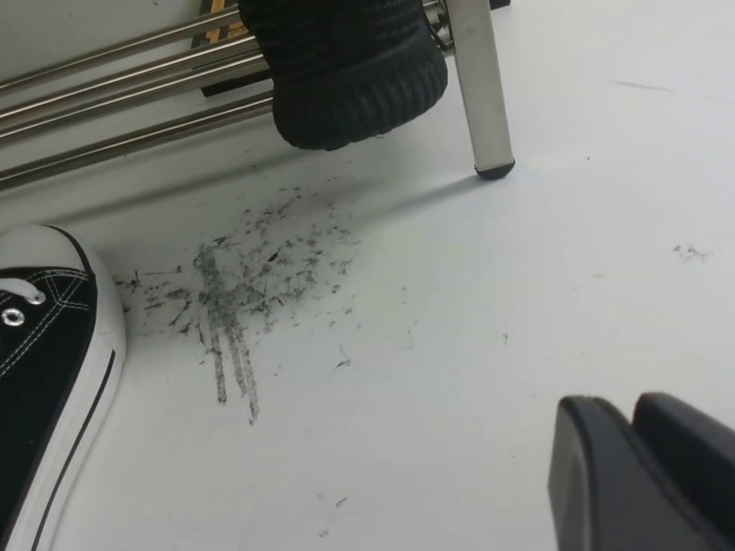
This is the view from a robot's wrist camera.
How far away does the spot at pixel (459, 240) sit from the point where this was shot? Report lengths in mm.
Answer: about 369 mm
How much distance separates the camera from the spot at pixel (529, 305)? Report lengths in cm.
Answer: about 32.2 cm
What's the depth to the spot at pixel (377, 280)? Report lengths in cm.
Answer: about 36.2 cm
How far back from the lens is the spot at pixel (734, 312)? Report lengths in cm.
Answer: about 29.1 cm
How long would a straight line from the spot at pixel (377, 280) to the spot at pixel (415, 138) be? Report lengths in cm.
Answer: about 13.7 cm
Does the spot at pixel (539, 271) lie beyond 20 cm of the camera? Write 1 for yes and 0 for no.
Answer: 1
